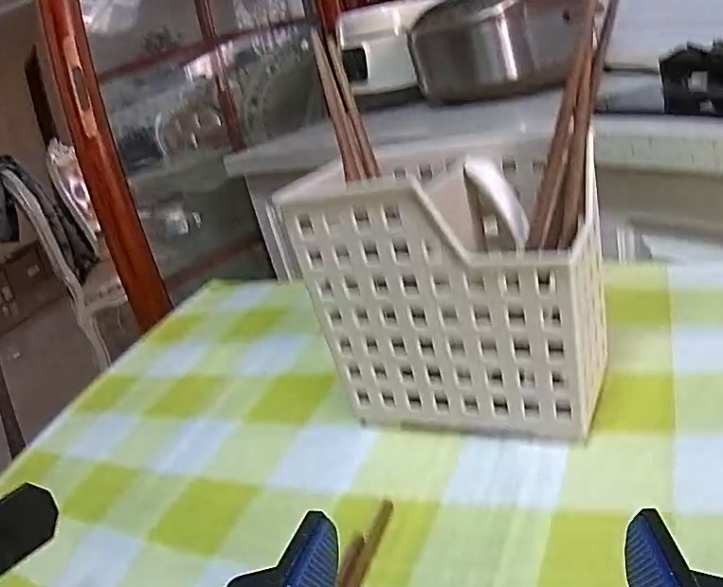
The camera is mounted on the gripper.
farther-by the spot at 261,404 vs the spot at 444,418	10 cm.
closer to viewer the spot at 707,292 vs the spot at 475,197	The spot at 475,197.
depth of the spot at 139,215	124 cm.
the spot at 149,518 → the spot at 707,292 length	42 cm.
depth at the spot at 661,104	61 cm.
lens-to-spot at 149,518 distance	33 cm.
